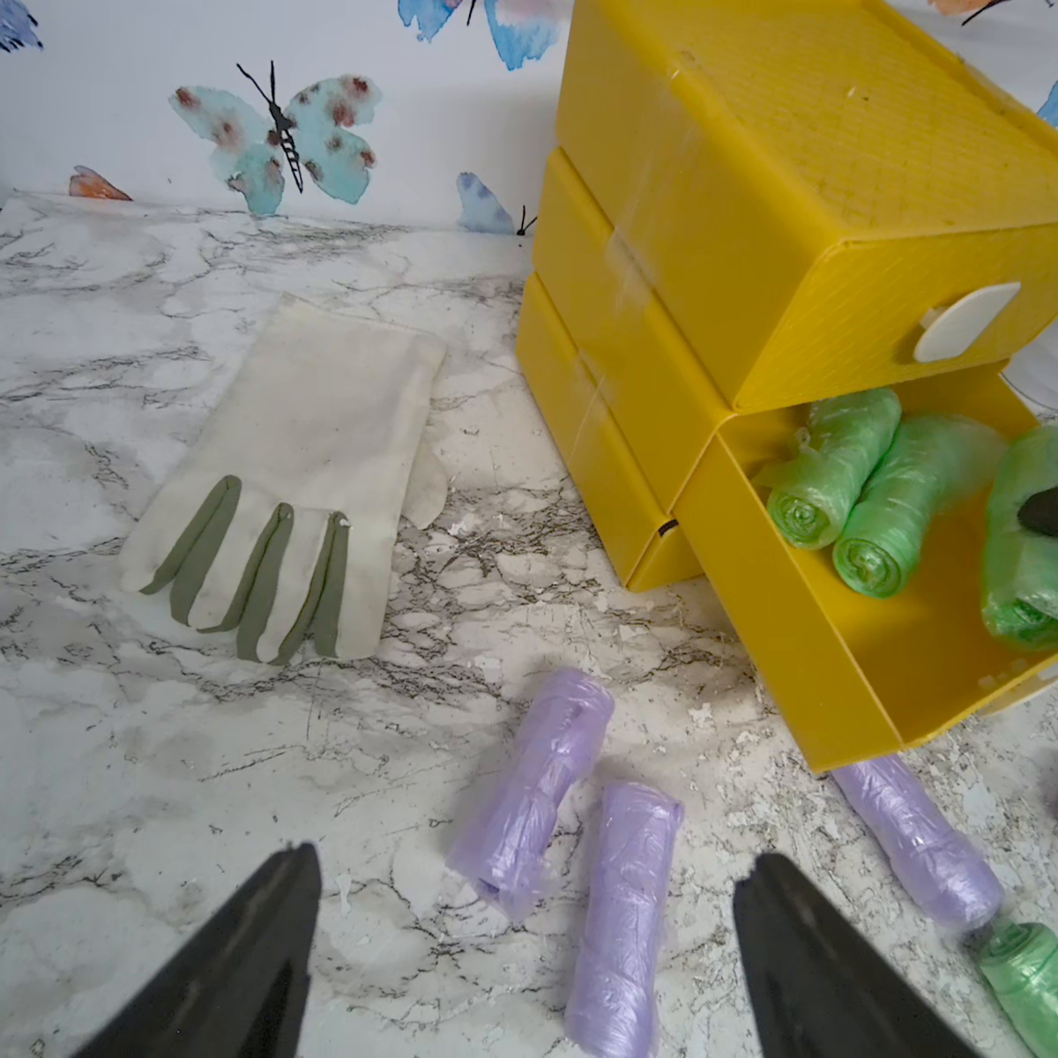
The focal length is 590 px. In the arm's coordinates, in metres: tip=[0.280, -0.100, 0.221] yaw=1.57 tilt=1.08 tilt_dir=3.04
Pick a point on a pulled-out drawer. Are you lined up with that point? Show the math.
Pulled-out drawer: pixel (785, 641)
Spot straight below the gripper: (439, 943)
Gap right in the picture ≈ 0.135 m
Gap up in the picture ≈ 0.099 m
Picture right, in the arm's axes = (cos(yaw), sin(yaw)) = (cos(1.57), sin(1.57)) = (0.001, 1.000)
Picture up, in the arm's axes = (-sin(yaw), cos(yaw)) = (-1.000, 0.001)
Move = gap right × picture right + gap up × picture up = 0.135 × (0.001, 1.000) + 0.099 × (-1.000, 0.001) = (-0.099, 0.135) m
New position = tip + move = (0.280, -0.100) + (-0.099, 0.135) = (0.181, 0.035) m
Length of the move = √((-0.099)² + 0.135²) = 0.167 m
Lined up (within 0.02 m)? 0.167 ≥ 0.02, so no
